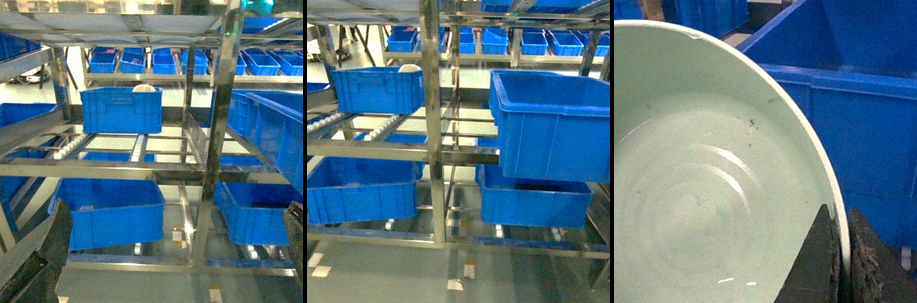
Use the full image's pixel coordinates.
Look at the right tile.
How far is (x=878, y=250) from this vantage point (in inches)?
3.14

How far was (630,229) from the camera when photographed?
15.0cm

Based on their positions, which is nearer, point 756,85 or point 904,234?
point 756,85

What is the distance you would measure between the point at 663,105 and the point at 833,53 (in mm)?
799

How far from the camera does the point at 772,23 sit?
0.636 metres

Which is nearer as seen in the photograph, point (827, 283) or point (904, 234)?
point (827, 283)

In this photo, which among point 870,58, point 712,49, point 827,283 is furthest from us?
point 870,58

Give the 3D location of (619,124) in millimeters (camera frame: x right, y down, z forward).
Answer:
(-51, -10, 146)

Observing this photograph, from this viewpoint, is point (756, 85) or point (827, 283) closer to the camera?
point (827, 283)

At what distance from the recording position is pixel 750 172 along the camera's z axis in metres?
0.136

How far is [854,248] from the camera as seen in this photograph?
8.3 centimetres

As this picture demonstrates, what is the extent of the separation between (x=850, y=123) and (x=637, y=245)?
35.7 cm

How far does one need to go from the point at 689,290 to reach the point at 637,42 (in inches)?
3.38

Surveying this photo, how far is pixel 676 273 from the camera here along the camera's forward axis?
146 millimetres

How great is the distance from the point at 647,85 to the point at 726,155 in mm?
35

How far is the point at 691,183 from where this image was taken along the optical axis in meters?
0.144

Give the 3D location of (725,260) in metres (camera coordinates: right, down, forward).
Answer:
(-0.013, 0.037, 0.141)

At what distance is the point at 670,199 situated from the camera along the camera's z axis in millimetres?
147

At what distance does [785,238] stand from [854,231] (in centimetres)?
4.8

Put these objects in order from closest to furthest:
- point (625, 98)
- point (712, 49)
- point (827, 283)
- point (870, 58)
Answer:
point (827, 283) < point (712, 49) < point (625, 98) < point (870, 58)

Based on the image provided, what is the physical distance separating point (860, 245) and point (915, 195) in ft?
1.496

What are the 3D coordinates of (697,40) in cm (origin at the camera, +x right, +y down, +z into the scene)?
(-1.8, -3.0, 10.8)

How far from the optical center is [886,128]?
0.454 meters
